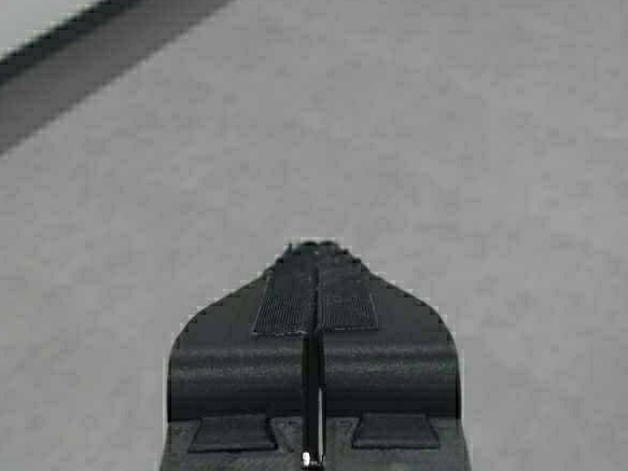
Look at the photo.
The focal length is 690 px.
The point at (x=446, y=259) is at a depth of 122 cm.
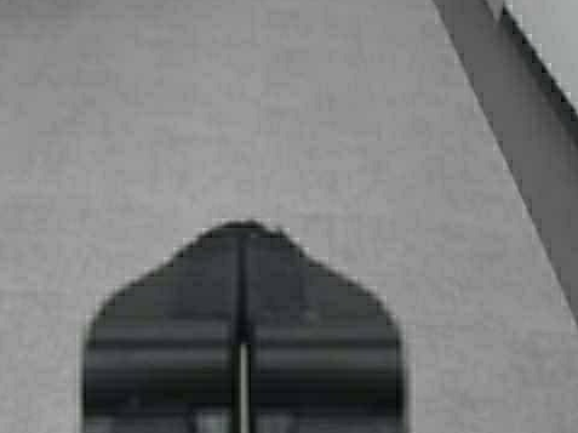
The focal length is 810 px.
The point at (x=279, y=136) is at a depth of 199 cm.
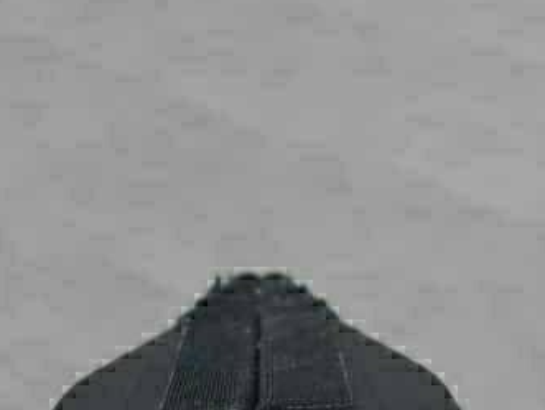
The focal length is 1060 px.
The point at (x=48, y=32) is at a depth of 157 cm.
